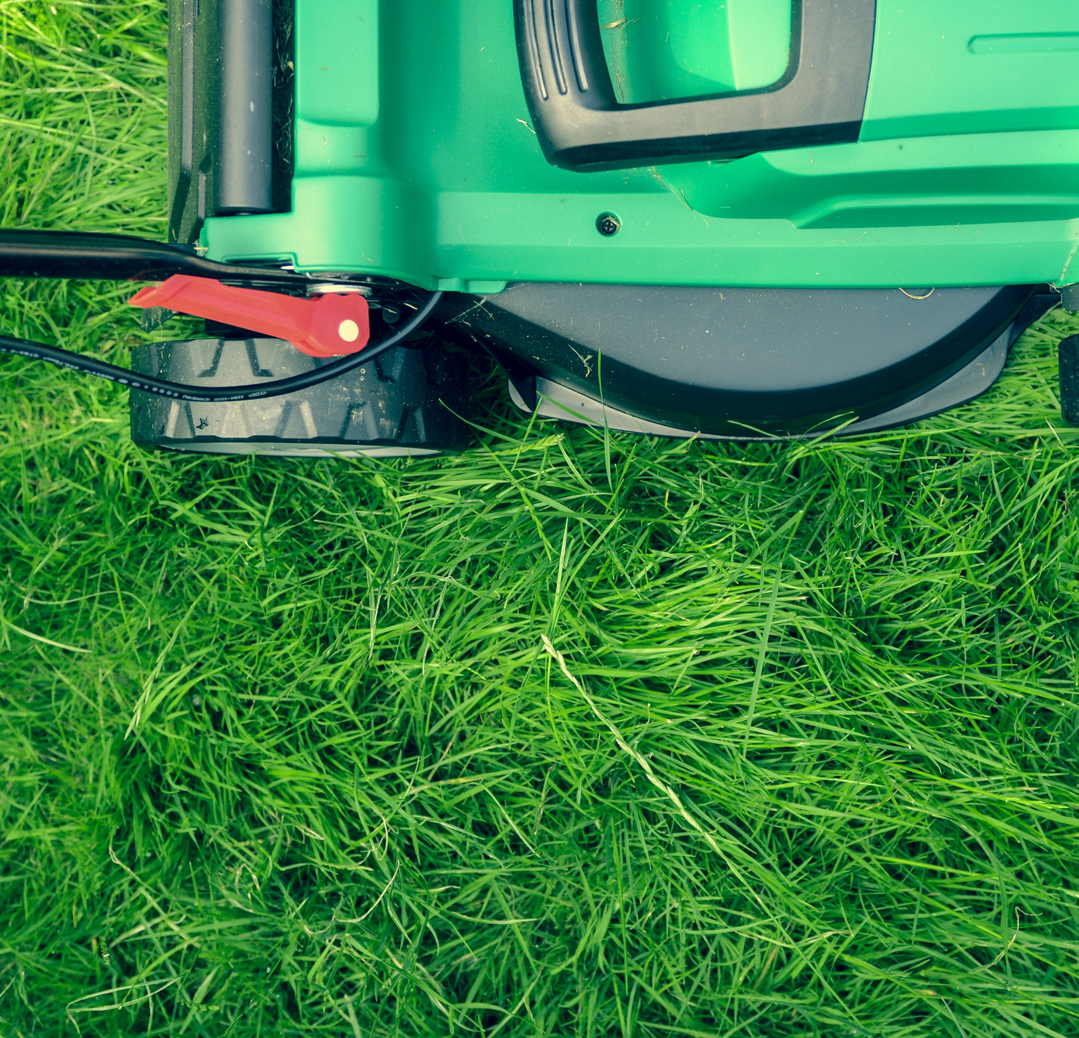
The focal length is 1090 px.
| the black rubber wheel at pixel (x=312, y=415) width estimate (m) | 0.049 |
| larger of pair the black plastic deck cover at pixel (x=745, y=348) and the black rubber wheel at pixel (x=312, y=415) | black plastic deck cover |
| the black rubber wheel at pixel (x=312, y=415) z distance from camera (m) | 0.523 |
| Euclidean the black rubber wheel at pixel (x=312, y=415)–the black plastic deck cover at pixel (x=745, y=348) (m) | 0.207 |
